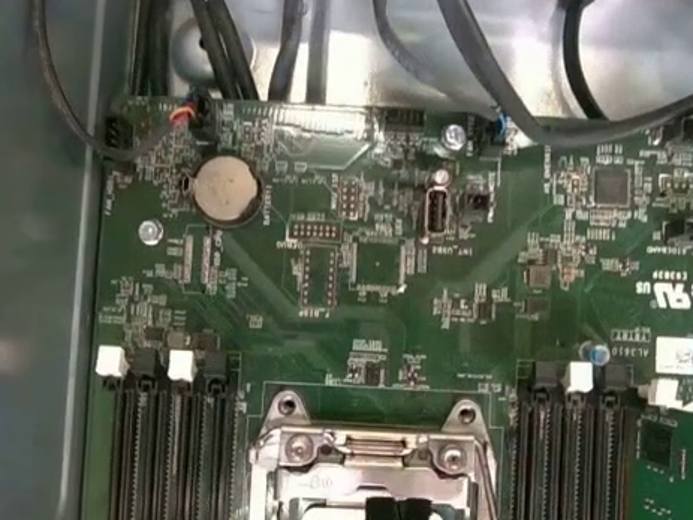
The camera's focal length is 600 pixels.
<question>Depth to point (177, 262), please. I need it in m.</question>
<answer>That's 0.189m.</answer>
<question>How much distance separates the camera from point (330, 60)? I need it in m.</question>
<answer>0.211m from the camera.</answer>
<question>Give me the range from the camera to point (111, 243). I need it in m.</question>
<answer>It's 0.190m away.</answer>
